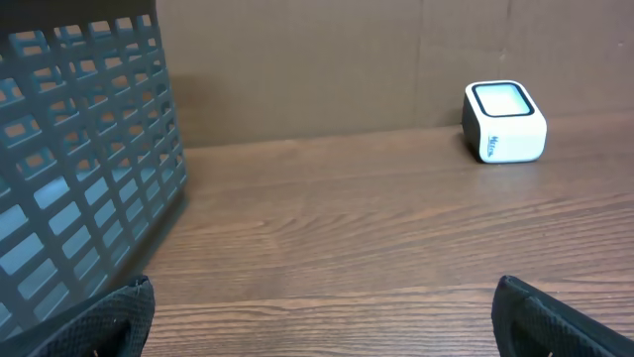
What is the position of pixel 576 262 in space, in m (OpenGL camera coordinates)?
(0.242, -0.078, -0.300)

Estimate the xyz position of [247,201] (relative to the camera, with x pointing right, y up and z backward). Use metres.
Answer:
(-0.100, -0.030, -0.447)

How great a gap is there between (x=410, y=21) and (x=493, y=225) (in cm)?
35.8

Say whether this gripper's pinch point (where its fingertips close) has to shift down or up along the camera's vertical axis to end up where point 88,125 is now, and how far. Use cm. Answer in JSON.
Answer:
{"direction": "up", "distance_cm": 7.7}

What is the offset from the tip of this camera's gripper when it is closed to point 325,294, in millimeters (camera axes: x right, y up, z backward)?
(7, -72, -202)

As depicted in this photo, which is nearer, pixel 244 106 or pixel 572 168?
pixel 572 168

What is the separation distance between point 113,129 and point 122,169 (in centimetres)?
3.9

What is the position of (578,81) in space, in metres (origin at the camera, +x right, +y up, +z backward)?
(0.464, 0.176, -0.570)

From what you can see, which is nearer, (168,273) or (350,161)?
(168,273)

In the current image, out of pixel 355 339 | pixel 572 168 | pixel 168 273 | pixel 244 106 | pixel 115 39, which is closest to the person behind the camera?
pixel 355 339

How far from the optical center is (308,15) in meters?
0.525

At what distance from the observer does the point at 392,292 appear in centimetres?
29.2

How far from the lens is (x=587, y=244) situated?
318 mm

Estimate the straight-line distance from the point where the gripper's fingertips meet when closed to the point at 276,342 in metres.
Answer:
0.195

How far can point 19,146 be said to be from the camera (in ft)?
0.642

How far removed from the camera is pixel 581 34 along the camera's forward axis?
1.748ft

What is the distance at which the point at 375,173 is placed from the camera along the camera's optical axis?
1.577 ft

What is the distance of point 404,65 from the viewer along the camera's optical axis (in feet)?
1.838

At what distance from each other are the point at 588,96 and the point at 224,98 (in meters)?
0.669

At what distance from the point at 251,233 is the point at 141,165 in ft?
0.461

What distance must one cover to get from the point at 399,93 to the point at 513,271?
0.375m

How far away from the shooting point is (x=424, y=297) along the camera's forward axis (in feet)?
0.927

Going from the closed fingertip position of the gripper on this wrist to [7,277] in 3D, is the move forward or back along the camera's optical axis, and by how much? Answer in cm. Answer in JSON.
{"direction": "forward", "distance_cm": 9.9}

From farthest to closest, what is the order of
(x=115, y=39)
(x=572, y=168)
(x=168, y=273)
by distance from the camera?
(x=572, y=168) > (x=168, y=273) > (x=115, y=39)

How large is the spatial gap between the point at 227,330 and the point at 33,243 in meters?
0.155

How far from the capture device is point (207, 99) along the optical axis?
1.948 feet
